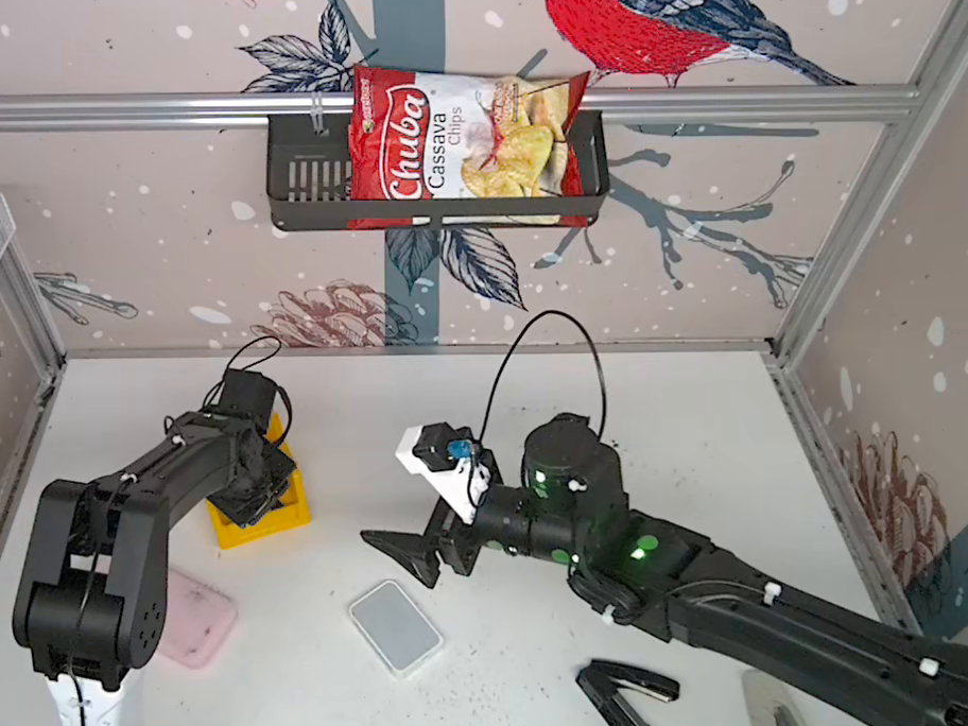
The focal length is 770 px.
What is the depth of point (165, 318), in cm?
122.7
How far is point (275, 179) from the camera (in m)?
0.93
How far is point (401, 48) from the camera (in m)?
0.93
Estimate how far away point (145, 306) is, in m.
1.22
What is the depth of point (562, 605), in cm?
95.3
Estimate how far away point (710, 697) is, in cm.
87.5
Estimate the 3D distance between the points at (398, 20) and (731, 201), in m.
0.53
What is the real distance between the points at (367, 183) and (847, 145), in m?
0.63
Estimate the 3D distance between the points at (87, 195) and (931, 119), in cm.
108.8
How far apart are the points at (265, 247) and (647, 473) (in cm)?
63.8
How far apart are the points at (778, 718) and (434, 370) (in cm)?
65.8
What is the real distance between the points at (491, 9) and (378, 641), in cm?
74.7
